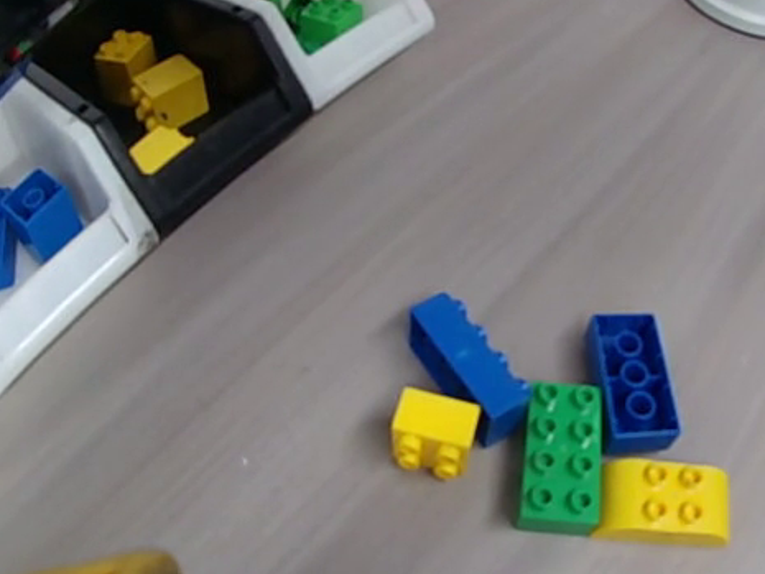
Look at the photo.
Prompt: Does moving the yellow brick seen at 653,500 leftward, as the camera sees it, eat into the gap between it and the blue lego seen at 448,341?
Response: Yes.

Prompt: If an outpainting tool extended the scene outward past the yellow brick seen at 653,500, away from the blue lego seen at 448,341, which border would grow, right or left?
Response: Right.

